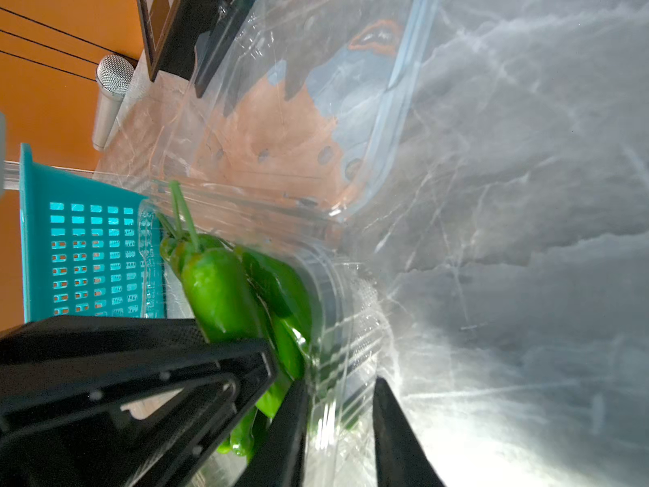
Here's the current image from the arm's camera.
I need the distance between the fingertips and the teal basket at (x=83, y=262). Round it. Answer in a sentence.

Distance is 29 cm.

